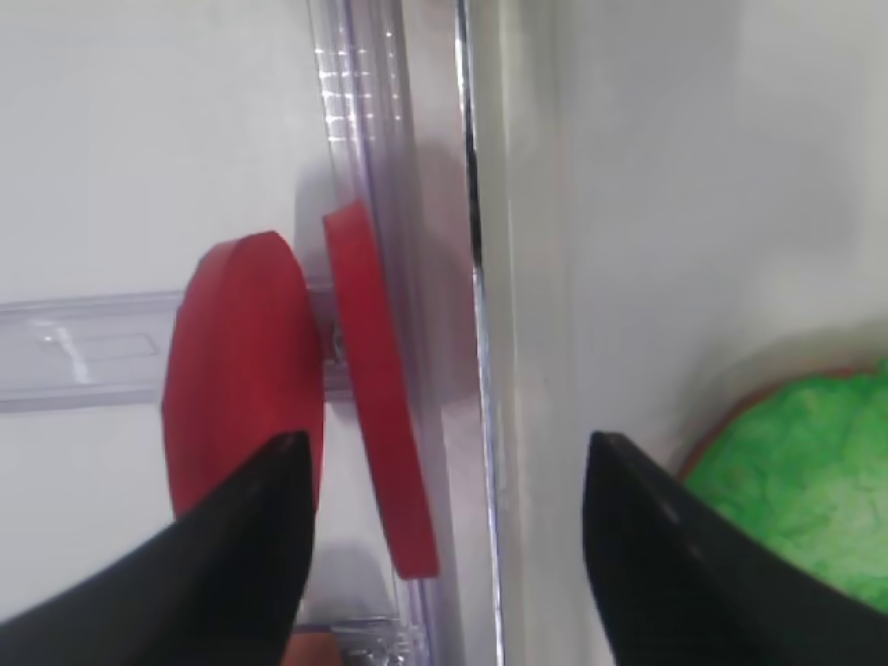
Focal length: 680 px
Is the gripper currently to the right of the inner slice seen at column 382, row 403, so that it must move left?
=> Yes.
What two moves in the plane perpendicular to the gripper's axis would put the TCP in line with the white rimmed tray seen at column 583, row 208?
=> 36 mm right / 27 mm up.
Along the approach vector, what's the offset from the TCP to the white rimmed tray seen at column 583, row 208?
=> 75 mm.
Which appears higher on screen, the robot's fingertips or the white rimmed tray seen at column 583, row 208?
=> The white rimmed tray seen at column 583, row 208.
